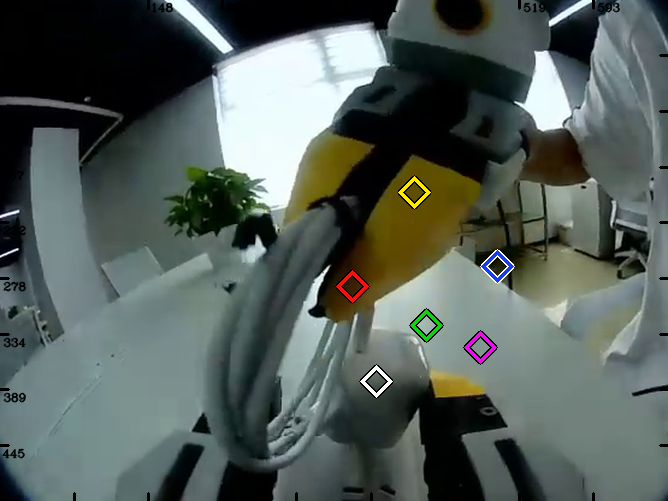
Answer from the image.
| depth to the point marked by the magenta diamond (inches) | 7 |
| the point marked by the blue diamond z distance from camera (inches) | 79 |
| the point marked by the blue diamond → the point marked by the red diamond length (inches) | 97 |
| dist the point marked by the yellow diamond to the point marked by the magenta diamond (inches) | 7 |
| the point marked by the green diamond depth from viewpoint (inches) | 9 |
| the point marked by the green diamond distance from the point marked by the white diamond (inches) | 6 |
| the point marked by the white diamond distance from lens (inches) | 3 |
